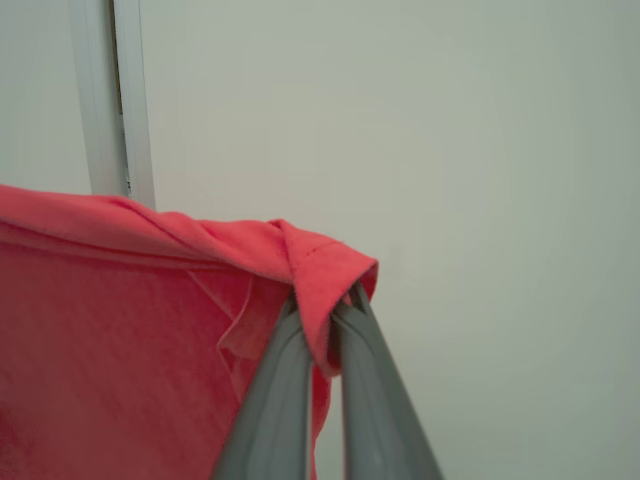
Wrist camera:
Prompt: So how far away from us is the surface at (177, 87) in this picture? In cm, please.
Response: 37.7

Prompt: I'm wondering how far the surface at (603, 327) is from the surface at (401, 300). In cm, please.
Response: 29.7

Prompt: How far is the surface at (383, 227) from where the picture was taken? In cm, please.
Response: 41.8

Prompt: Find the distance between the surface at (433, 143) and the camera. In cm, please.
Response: 39.7

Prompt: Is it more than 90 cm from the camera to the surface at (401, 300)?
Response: no

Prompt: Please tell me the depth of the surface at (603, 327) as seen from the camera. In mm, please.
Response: 459

